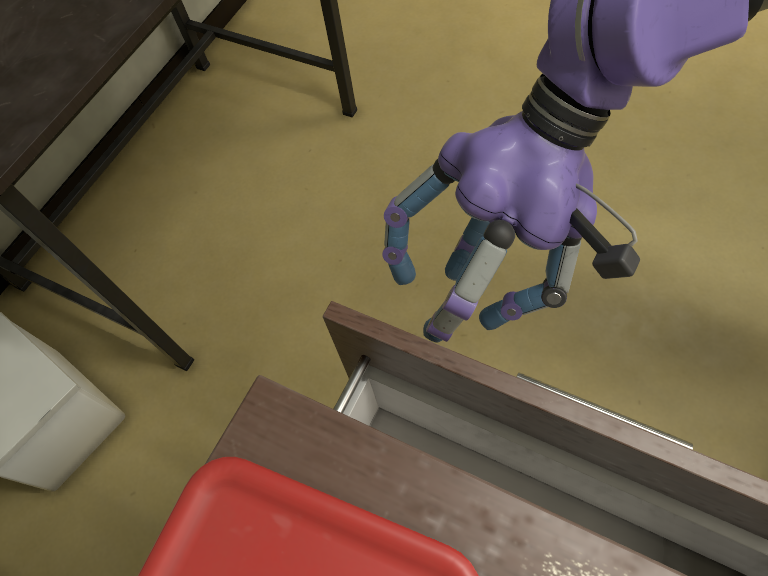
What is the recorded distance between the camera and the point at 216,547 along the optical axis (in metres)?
0.371

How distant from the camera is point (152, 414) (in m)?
1.340

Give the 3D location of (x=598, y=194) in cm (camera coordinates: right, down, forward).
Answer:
(54.0, -23.5, 150.6)

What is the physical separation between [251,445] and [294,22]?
1.755 m

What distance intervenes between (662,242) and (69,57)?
1.270 m

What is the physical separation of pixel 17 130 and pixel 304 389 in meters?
0.762

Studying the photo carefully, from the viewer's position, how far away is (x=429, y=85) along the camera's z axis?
1730 mm

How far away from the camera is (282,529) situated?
1.220ft

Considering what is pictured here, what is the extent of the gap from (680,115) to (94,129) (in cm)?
157.4

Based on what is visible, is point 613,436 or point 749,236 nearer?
point 613,436

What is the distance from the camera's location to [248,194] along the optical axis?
63.16 inches

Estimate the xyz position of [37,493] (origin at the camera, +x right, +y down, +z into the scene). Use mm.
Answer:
(-741, 440, 1281)

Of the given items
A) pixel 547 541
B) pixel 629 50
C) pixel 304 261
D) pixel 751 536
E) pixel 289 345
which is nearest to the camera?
pixel 629 50

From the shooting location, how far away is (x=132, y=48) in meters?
0.868

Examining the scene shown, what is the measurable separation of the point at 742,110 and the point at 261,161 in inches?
51.05

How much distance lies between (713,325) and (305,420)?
1167 millimetres

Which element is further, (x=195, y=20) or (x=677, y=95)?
(x=195, y=20)

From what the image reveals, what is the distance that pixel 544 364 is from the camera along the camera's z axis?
51.72 inches

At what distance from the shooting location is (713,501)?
0.471 metres

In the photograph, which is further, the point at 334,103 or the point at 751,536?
the point at 334,103

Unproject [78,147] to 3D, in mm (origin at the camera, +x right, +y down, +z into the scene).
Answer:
(-811, -373, 1590)

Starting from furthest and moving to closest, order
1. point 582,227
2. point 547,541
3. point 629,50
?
point 582,227 > point 547,541 > point 629,50

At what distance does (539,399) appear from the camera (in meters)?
0.477
